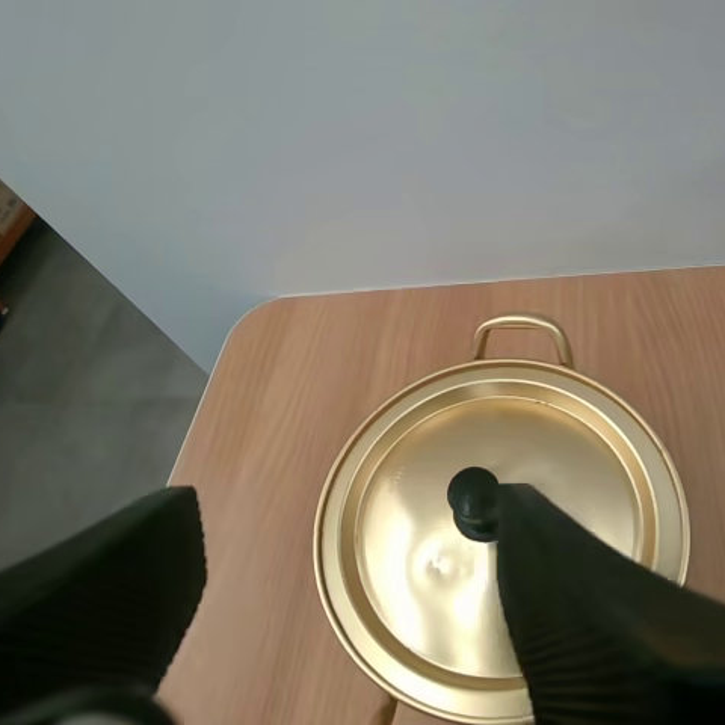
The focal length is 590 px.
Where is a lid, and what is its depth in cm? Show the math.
Location: (407, 532)
Edge pixels: (352, 655), (629, 406)
Size in pixels = sqrt((629 - 352)**2 + (655 - 406)**2) = 372 px
True size ~ 16.9 cm
Distance = focal length * true size / size in pixels = 590 * 16.9 / 372 = 26.8 cm
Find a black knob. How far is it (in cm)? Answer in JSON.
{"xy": [473, 487], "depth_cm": 24.7}
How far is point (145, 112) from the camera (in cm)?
36.9
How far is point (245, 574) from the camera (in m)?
0.370
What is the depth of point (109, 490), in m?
1.415
